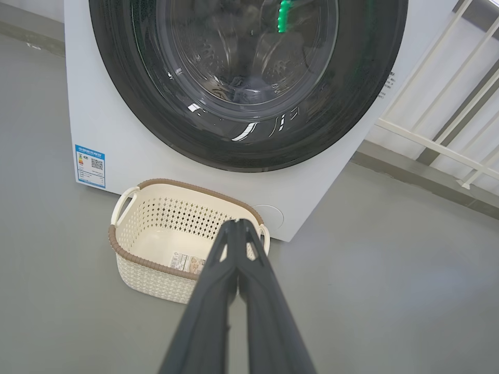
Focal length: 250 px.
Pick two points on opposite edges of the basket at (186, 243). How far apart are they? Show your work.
True size ≈ 23.2 cm
Opposite edges: (169, 300), (203, 188)
Apparent size = sqrt((203 - 169)^2 + (300 - 188)^2) = 117 px
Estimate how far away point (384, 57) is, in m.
0.360
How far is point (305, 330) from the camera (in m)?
0.517
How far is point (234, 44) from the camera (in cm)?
43.8
